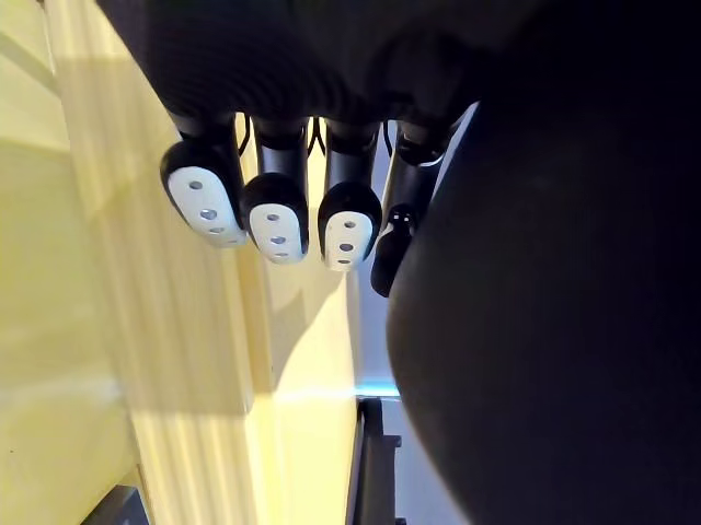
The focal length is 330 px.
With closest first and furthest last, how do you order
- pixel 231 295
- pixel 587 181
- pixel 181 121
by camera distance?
pixel 587 181 < pixel 181 121 < pixel 231 295

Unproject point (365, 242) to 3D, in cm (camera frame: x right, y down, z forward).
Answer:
(0.2, -1.0, 10.9)

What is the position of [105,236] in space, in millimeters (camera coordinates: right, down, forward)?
(-108, -15, 142)

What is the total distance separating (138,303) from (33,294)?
0.122ft

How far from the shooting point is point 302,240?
12.1 centimetres

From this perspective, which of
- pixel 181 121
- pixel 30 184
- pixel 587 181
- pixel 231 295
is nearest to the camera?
pixel 587 181

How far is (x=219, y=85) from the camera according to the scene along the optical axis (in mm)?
73

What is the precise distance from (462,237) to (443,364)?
1.08 inches

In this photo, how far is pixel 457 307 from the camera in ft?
0.219

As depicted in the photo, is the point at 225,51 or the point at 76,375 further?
the point at 76,375

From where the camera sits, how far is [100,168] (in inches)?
7.35

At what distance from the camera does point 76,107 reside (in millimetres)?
183

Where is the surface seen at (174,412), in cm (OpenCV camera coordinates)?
(-8.9, 6.8, 16.1)

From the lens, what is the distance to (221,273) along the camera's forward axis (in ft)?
0.613

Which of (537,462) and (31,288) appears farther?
(31,288)

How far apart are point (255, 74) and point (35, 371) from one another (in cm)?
16.2

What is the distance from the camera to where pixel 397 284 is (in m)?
0.094

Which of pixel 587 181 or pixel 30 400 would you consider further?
pixel 30 400

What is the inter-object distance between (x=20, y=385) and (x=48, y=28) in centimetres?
16.9

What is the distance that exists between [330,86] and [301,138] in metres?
0.029

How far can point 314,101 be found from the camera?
76 mm

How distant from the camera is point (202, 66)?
0.068 metres
